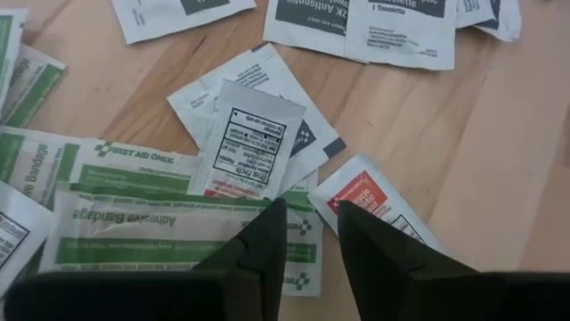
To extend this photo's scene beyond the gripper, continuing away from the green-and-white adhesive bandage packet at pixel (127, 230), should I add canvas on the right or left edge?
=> Right.
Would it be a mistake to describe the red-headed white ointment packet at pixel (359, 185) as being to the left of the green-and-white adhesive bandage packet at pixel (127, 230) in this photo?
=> Yes.
